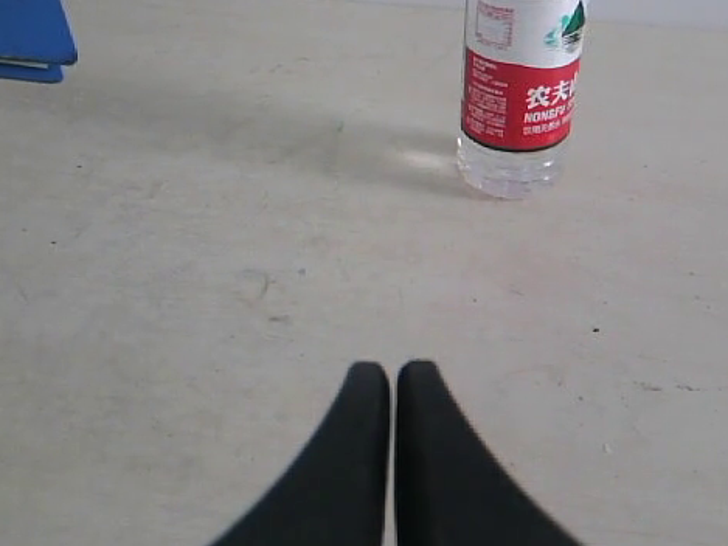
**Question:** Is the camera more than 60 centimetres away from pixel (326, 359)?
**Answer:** No.

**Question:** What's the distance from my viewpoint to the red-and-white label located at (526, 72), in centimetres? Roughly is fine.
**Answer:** Roughly 38 centimetres from the viewpoint.

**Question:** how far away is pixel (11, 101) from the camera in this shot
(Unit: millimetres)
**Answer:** About 539 millimetres from the camera.

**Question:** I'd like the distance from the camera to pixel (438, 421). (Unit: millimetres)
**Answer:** Pixel (438, 421) sits about 98 millimetres away.

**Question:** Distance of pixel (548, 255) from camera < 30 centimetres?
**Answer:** No.

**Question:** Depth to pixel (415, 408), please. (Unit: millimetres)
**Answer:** Close to 101 millimetres.

